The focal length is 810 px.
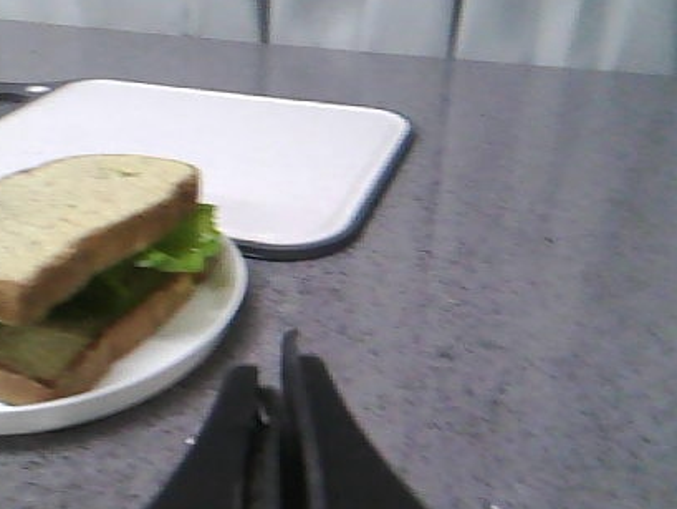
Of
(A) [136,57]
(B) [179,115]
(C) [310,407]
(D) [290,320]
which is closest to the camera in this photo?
(C) [310,407]

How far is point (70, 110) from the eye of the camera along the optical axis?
2.079ft

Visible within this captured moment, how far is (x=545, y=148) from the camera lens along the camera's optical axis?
1.980ft

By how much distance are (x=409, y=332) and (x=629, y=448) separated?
0.344ft

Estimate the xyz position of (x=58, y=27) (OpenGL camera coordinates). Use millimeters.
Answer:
(-316, 256, -886)

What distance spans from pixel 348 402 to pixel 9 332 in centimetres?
14.6

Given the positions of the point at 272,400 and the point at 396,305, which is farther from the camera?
the point at 396,305

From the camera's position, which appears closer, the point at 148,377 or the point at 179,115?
the point at 148,377

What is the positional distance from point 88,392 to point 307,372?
24.7 cm

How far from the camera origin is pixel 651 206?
525mm

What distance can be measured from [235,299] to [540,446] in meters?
0.142

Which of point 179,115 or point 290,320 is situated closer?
point 290,320

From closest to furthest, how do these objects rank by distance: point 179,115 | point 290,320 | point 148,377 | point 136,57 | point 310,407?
point 310,407, point 148,377, point 290,320, point 179,115, point 136,57

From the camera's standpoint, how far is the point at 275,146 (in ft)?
1.883

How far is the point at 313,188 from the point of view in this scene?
51.8cm

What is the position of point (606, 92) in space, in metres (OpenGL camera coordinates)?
(0.230, 0.141, -0.725)

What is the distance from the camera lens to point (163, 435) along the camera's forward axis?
323mm

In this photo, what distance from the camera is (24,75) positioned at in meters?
0.729

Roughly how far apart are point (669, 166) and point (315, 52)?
37.1cm

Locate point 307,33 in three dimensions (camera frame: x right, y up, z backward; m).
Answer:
(-0.032, 0.230, -0.841)

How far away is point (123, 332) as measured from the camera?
35.3 centimetres

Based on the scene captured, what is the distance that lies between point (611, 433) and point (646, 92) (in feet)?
1.533

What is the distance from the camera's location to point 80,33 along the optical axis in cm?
86.7
